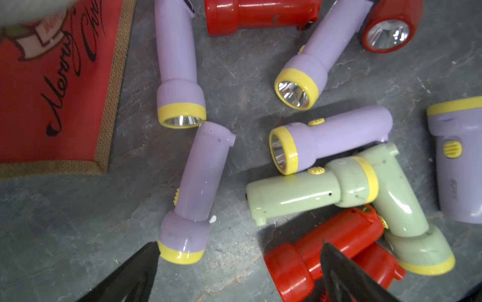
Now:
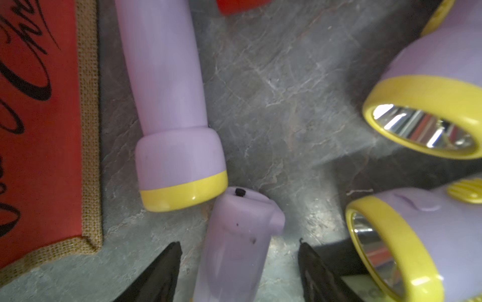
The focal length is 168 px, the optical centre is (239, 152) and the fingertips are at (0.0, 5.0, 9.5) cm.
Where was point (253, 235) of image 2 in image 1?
[219, 137]
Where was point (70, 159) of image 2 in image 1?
[98, 103]
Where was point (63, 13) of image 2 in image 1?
[112, 17]
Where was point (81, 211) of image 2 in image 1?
[97, 142]
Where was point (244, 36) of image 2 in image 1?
[219, 48]
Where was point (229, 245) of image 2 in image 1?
[205, 143]
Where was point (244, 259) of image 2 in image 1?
[213, 150]
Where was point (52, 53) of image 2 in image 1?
[101, 37]
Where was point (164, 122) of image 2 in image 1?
[176, 75]
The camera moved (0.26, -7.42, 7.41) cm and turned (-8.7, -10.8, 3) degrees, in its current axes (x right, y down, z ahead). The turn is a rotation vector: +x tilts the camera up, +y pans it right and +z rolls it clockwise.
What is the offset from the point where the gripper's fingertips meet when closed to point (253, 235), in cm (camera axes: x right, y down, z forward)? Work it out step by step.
In image 1: (219, 137)
Lens distortion: small
Without the rotation = (219, 137) rotated by (8.7, 10.8, -3) degrees = (249, 111)
Parallax in y = 111 - 235 = -124 px
Pixels from centre = 111 - 152 = -41 px
Depth = (focal length · move down - pixels from centre · move ahead) / parallax = (168 · (-7.42) - (-41) · 7.41) / (-124) = (-1246.56 - (-303.81)) / (-124) = -942.75 / (-124) = 7.6 cm
Right of the camera ≈ 0.6 cm
Down from the camera ≈ 3.5 cm
From the fingertips = (right, down, depth) - fingertips = (0.6, 3.5, 7.6) - (0.0, 5.0, 9.5) = (0.6, -1.5, -1.9) cm
If I closed now, would that point be between the fingertips? no
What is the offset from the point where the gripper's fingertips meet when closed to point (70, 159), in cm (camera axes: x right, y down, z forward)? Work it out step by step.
In image 1: (98, 103)
Lens distortion: small
Without the rotation = (98, 103) rotated by (8.7, 10.8, -3) degrees = (137, 88)
Parallax in y = 88 - 159 = -71 px
Pixels from centre = 88 - 152 = -64 px
Depth = (focal length · move down - pixels from centre · move ahead) / parallax = (168 · (-7.42) - (-64) · 7.41) / (-71) = (-1246.56 - (-474.24)) / (-71) = -772.32 / (-71) = 10.9 cm
Right of the camera = (x - centre x) · depth / focal length = (70 - 239) · 10.9 / 168 = -11.0 cm
Down from the camera = (y - centre y) · depth / focal length = (159 - 152) · 10.9 / 168 = 0.5 cm
From the fingertips = (right, down, depth) - fingertips = (-11.0, 0.5, 10.9) - (0.0, 5.0, 9.5) = (-11.0, -4.5, 1.4) cm
If I closed now, would that point be between the fingertips? no
